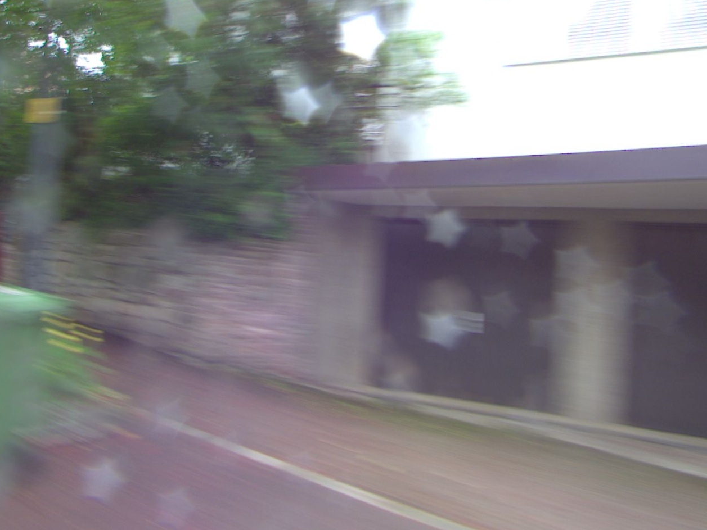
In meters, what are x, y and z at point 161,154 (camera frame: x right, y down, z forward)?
(-2.65, -1.46, 7.39)

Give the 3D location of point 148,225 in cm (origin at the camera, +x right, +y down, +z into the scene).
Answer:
(-282, -52, 738)

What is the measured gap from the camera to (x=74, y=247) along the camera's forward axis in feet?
27.4

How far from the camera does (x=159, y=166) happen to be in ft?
24.6

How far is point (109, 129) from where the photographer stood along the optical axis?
9.27 metres

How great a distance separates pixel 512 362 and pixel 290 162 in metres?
3.78

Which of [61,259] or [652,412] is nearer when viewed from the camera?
[652,412]

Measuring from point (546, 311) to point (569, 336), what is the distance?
391mm

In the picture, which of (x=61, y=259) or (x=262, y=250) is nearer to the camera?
(x=262, y=250)

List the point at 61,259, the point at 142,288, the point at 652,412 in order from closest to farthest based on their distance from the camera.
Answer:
the point at 652,412 → the point at 142,288 → the point at 61,259

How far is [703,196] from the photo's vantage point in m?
6.03

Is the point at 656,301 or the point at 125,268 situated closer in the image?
the point at 656,301

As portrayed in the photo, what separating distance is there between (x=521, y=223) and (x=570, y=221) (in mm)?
562

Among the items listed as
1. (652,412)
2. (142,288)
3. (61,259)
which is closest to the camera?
(652,412)

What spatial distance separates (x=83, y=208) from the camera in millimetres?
8286

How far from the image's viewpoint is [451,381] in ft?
24.5

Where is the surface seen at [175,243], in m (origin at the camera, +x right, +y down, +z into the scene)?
(-2.39, -0.28, 7.22)

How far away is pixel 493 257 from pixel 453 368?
4.93ft

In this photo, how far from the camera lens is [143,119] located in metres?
7.92

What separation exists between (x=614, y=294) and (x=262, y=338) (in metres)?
4.34

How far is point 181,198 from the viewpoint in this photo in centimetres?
737

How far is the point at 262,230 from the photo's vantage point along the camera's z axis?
763cm

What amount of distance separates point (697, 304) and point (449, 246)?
9.20ft
